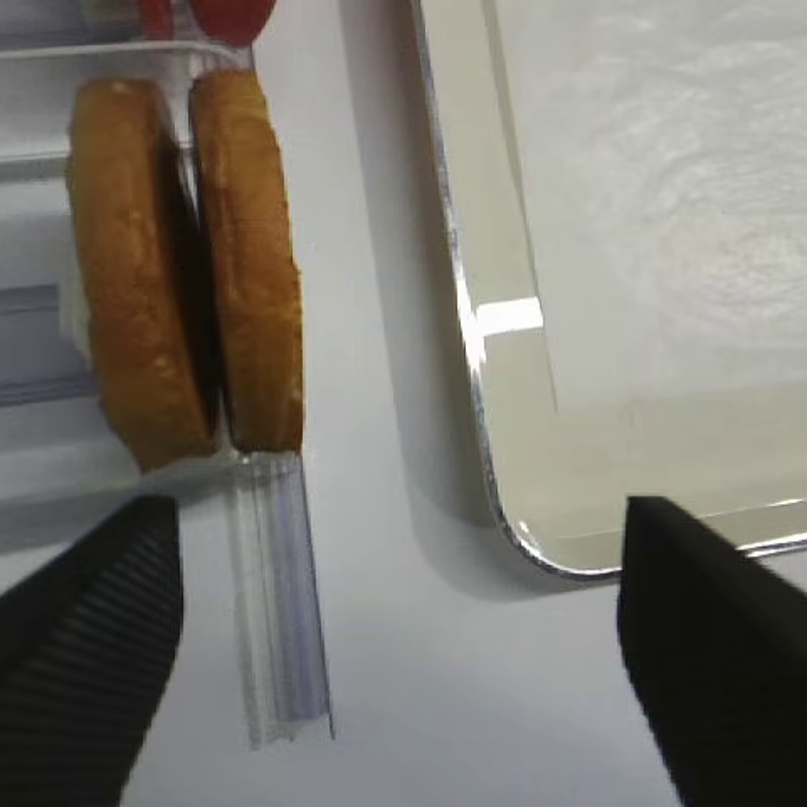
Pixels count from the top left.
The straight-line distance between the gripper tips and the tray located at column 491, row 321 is 16.3 centimetres.
